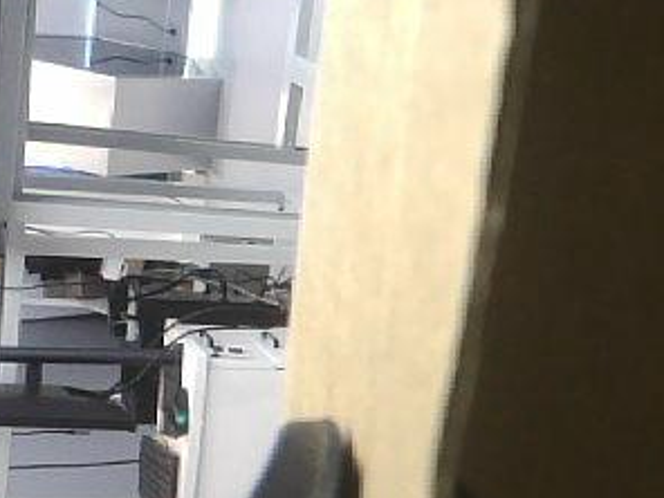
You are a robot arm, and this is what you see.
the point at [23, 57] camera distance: 1.53 m
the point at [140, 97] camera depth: 2.76 m
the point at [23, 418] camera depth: 1.68 m
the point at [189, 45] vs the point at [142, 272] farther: the point at [189, 45]
